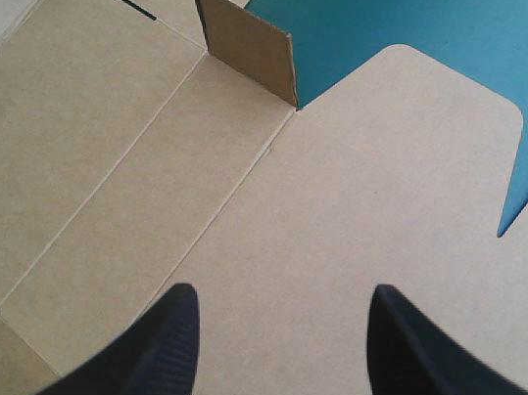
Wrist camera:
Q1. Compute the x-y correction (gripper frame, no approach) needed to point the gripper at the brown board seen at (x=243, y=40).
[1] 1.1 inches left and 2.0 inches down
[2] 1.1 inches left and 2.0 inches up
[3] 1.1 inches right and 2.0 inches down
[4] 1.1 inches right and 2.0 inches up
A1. 2

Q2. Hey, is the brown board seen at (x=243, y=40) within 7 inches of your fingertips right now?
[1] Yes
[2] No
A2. 2

